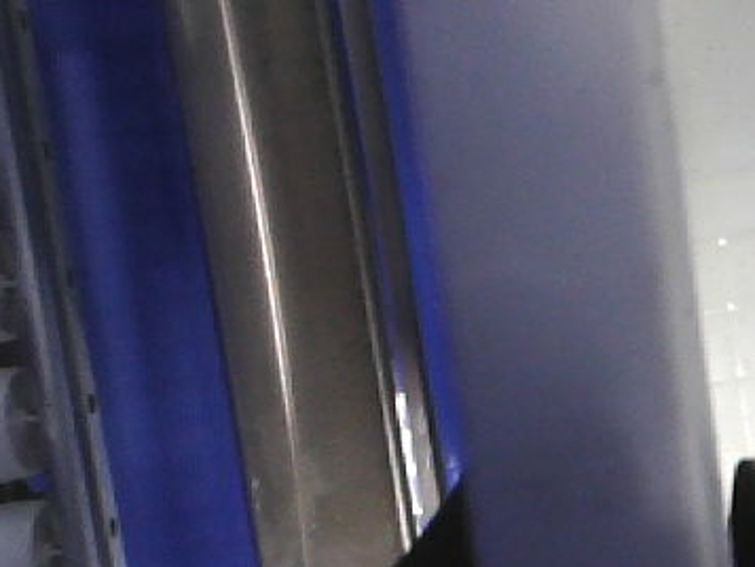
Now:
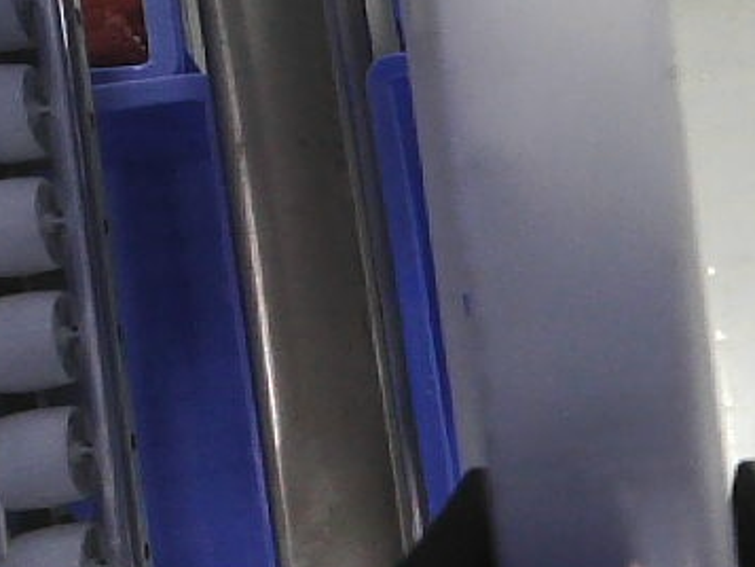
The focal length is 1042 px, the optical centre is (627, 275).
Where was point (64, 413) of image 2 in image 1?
[2, 377]
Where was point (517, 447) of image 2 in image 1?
moved
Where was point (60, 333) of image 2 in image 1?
out of view
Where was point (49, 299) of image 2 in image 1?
out of view
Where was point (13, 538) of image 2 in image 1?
out of view
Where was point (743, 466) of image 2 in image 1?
on the gripper
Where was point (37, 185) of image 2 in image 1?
out of view
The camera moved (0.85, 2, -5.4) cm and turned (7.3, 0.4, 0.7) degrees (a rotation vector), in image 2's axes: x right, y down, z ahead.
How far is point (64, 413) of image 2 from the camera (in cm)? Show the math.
In image 1: (2, 377)
Lens distortion: small
Without the rotation = (2, 377) rotated by (-7.3, -0.4, -0.7) degrees = (-19, 522)
Parallax in y = 522 - 413 = 109 px
Pixels from centre = 522 - 275 = 247 px
Depth = (focal length * move down - pixels from centre * move ahead) / parallax = (1042 * 2 - 247 * (-5.4)) / 109 = (2084 - (-1333.8)) / 109 = 3417.8 / 109 = 31.4 cm
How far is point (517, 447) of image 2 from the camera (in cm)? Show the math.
In image 1: it moved, so can't triangulate
Depth by eye ≈ 8.4 cm
